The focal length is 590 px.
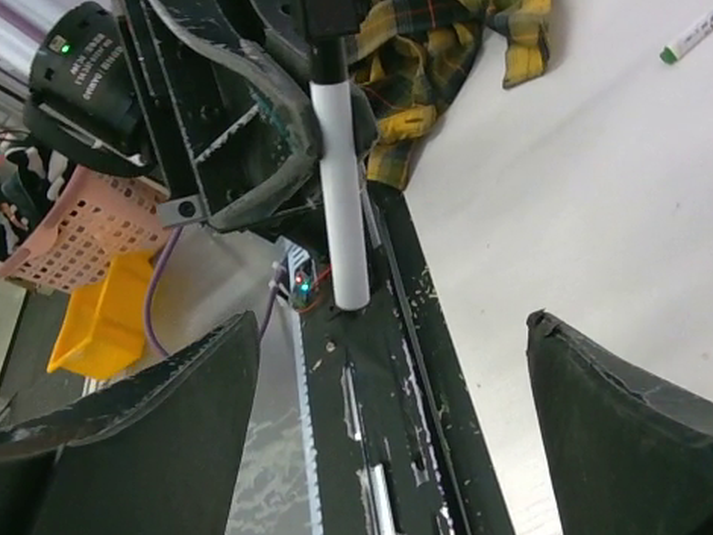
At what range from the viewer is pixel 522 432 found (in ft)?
1.267

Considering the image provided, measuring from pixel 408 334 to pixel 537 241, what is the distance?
135 millimetres

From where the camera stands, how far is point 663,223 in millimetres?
377

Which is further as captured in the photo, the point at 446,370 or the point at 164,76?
the point at 446,370

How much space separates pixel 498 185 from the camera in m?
0.503

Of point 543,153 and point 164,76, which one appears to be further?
point 543,153

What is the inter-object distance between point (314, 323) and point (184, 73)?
404 mm

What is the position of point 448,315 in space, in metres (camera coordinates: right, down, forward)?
(0.075, 0.039, 0.477)

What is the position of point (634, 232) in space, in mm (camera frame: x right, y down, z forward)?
(190, -24, 389)

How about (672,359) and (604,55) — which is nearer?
(672,359)

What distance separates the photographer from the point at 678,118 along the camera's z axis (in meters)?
0.402

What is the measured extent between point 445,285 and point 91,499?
0.439 m

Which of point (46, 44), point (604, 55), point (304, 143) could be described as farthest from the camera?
point (604, 55)

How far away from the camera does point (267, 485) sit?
0.535 m

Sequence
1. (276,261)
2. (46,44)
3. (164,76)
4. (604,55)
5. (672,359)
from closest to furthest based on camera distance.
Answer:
(164,76) < (46,44) < (672,359) < (604,55) < (276,261)

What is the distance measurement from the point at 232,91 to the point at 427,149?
423mm

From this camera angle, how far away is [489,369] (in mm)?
427

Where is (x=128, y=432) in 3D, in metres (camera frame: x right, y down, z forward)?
(-0.030, 0.022, 0.080)

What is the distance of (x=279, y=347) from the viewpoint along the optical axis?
2.031ft

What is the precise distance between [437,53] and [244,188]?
0.460 m

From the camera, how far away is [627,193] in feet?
1.336

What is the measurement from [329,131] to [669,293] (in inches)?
11.68

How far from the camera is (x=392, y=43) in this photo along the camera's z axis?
0.622 metres
